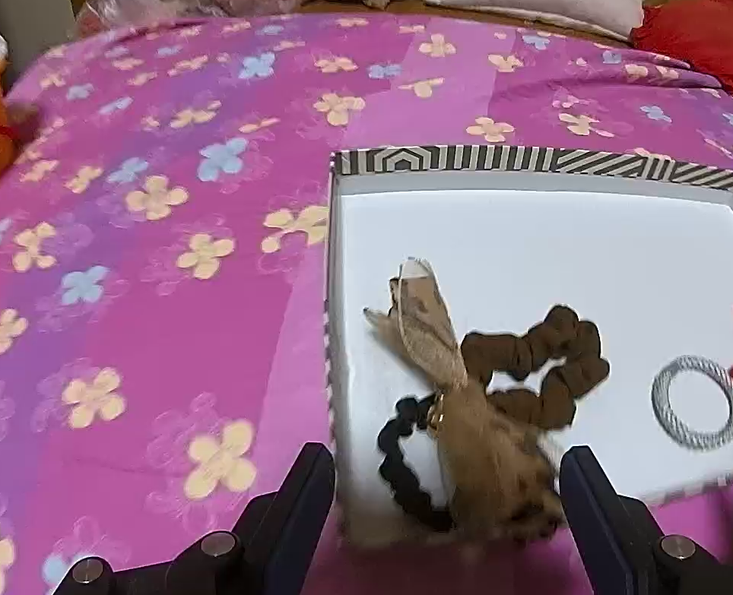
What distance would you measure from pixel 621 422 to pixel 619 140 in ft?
0.94

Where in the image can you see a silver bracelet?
(699,403)

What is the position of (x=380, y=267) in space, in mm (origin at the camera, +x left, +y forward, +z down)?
(-8, 269, -17)

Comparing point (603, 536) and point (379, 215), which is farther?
point (379, 215)

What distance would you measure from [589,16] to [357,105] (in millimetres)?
608

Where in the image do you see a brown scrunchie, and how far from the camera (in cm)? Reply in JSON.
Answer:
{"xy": [543, 357], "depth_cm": 20.5}

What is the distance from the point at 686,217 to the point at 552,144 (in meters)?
0.13

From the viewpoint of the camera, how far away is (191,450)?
0.676 feet

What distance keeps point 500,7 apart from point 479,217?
0.65 m

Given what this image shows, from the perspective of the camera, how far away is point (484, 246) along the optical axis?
10.85 inches

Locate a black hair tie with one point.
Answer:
[397,468]

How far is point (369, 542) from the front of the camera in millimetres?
176

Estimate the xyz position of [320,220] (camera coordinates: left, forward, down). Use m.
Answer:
(0.030, 0.300, -0.049)

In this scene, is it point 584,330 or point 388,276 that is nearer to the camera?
point 584,330

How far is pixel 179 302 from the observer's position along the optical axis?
264mm

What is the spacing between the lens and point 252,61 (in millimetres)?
464

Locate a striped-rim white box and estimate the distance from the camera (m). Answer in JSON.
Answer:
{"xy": [604, 163], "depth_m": 0.290}

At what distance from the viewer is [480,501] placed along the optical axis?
144mm

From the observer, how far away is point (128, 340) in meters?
0.25

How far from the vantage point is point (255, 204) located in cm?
31.4

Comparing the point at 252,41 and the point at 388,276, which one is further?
the point at 252,41
